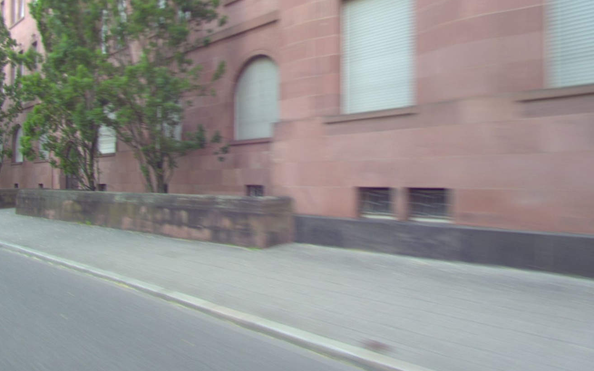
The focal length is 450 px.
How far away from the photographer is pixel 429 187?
7.29 metres

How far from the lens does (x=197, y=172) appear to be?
15.0 metres

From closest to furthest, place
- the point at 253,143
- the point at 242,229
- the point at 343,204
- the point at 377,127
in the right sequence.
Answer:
1. the point at 377,127
2. the point at 343,204
3. the point at 242,229
4. the point at 253,143

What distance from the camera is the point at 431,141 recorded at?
7270mm

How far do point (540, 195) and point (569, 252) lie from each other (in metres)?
0.81

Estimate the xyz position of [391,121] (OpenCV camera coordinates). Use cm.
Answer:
(161, -107, 777)

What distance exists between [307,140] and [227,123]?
556 centimetres

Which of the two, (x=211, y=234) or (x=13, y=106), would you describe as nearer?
(x=211, y=234)

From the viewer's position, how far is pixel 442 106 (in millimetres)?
7105

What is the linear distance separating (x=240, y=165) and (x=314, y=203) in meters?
5.17

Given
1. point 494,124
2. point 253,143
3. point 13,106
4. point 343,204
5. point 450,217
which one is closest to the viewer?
point 494,124

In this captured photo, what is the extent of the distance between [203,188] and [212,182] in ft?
1.94

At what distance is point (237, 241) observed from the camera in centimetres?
900

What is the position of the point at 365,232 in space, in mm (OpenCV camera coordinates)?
(1202, 807, 8035)

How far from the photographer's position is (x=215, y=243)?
9486 mm

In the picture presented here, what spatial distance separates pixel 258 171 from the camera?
12927 mm

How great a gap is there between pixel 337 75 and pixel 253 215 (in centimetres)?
310

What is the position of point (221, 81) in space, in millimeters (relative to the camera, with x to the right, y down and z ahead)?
(-2364, -3192, 14101)

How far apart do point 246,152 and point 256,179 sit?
860mm

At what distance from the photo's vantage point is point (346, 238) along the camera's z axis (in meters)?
8.34

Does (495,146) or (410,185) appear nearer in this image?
(495,146)

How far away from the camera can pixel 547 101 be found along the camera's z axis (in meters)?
6.18

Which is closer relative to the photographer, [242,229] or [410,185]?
[410,185]
